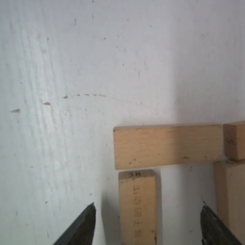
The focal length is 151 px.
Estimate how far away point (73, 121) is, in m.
0.102
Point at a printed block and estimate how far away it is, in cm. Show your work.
Pixel: (137, 216)
Opposite edges: (119, 218), (157, 217)
Apparent span = √((157 − 119)² + (218 − 217)²) = 38 px
Real span ≈ 2.5 cm
Distance from the camera = focal length × real span / apparent span = 151 × 2.5 / 38 = 9.9 cm
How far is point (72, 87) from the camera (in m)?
0.100
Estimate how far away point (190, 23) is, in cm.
11.2
